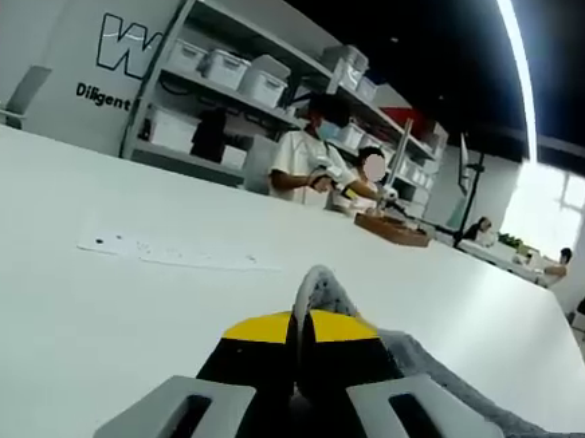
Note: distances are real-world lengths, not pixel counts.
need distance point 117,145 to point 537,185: About 6.53 metres
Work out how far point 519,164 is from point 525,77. About 3.30 metres
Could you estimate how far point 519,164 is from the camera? About 4.25 metres
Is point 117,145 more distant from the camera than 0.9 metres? Yes
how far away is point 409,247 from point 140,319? About 1.09 metres
